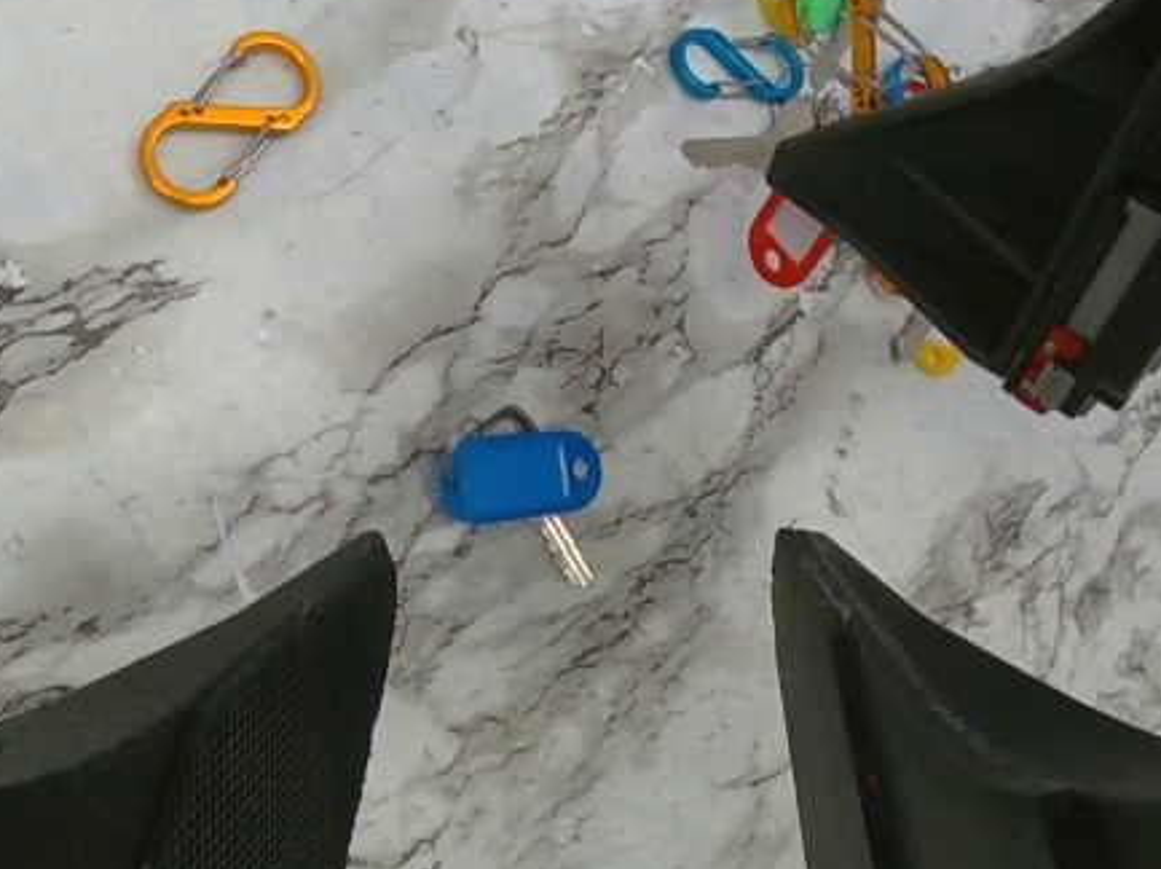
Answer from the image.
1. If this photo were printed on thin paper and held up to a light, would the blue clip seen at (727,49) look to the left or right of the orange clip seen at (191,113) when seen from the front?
Right
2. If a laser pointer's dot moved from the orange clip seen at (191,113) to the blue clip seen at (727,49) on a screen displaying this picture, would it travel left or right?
Right
